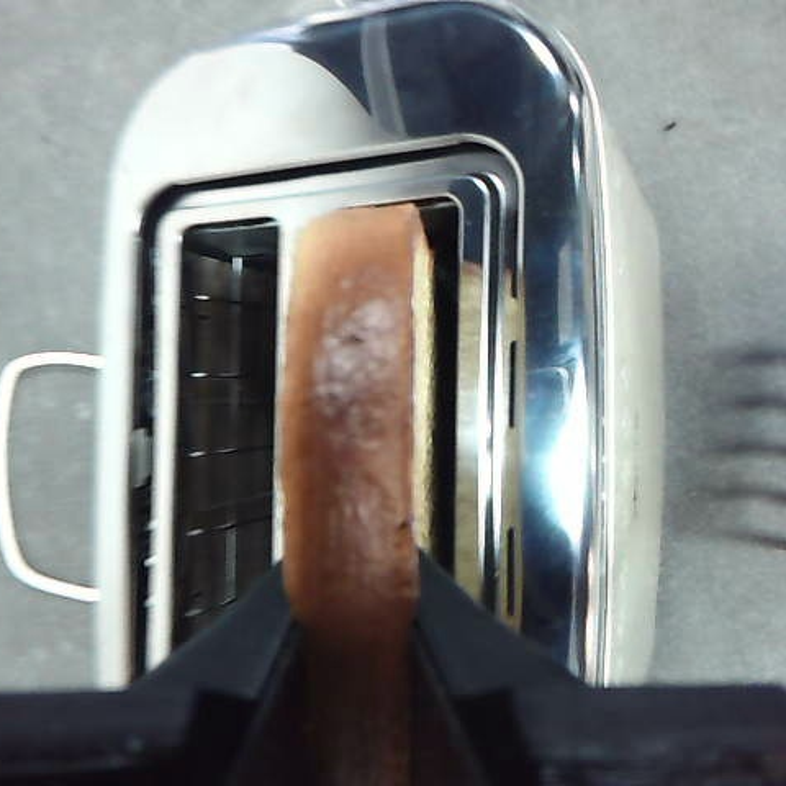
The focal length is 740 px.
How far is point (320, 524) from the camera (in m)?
0.088
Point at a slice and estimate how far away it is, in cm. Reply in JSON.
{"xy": [351, 426], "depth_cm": 8.8}
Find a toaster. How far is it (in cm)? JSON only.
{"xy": [555, 328], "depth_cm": 17.4}
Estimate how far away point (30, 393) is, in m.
0.504
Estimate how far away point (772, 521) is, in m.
0.311
